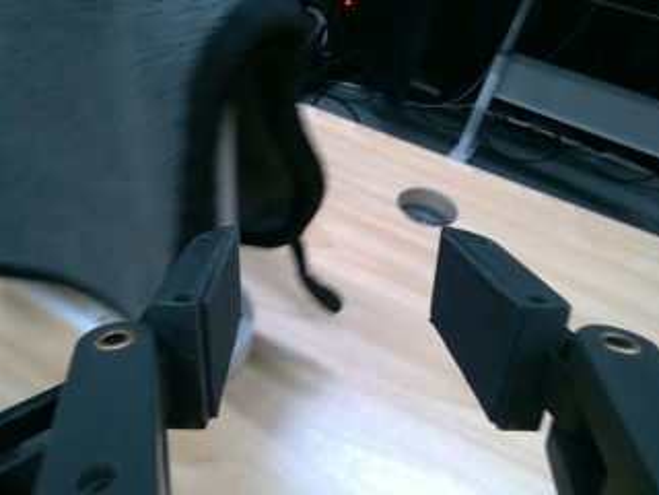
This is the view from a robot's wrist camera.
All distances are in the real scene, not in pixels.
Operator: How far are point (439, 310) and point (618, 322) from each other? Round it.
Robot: 26 cm
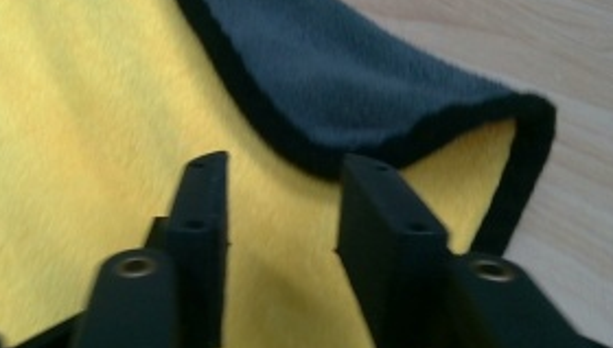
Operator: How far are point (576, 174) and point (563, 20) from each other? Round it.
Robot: 8 cm
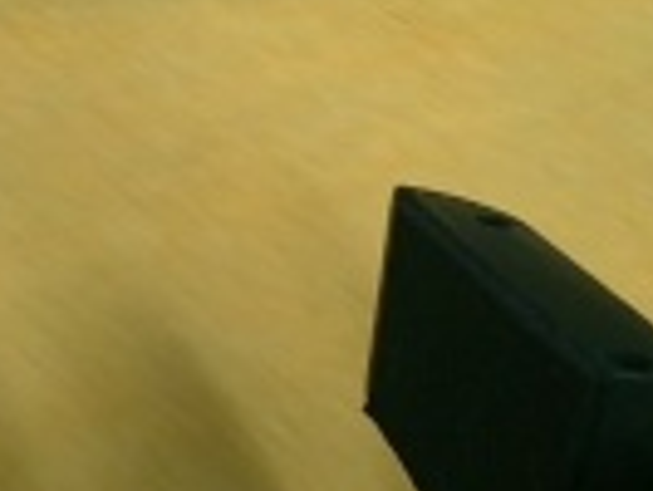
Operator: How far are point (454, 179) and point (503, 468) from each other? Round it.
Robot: 8 cm
